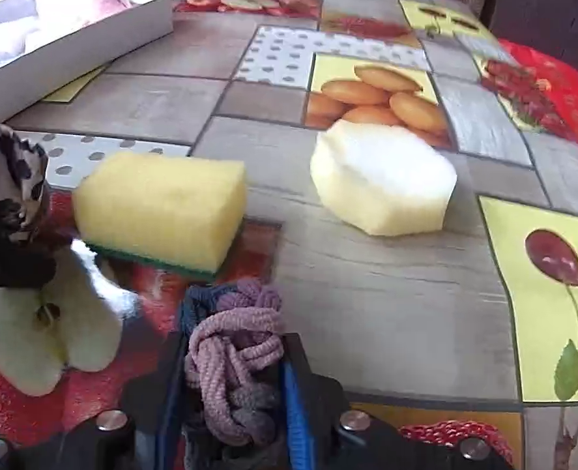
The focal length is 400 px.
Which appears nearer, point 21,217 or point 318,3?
point 21,217

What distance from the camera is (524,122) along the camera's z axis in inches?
10.45

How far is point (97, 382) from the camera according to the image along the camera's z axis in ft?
0.384

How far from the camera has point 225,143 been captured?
0.214m

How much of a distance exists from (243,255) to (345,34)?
0.286 meters

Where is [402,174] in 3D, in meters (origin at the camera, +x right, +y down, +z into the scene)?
(0.050, -0.026, 0.170)

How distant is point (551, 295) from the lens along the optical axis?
6.25 inches

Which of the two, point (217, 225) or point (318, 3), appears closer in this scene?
point (217, 225)

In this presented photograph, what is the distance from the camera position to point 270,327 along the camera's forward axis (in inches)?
4.38

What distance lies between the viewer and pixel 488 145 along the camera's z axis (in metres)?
0.237

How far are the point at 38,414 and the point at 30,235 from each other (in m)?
0.064

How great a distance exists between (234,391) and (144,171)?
3.54 inches

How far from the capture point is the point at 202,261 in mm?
137

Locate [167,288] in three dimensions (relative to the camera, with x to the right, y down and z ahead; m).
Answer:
(-0.045, 0.020, 0.145)

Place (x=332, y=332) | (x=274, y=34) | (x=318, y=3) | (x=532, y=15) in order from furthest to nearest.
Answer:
(x=532, y=15), (x=318, y=3), (x=274, y=34), (x=332, y=332)

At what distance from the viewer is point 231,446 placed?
0.317 feet

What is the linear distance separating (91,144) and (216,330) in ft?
0.505

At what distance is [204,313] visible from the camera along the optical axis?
0.402ft

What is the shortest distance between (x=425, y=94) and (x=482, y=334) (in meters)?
0.198

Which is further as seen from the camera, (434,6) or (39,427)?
(434,6)

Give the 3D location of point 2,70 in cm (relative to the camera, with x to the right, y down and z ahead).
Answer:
(-17.8, -10.8, 19.2)

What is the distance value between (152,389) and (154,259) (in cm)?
6.7

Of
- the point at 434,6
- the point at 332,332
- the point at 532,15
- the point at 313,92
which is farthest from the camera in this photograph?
the point at 532,15
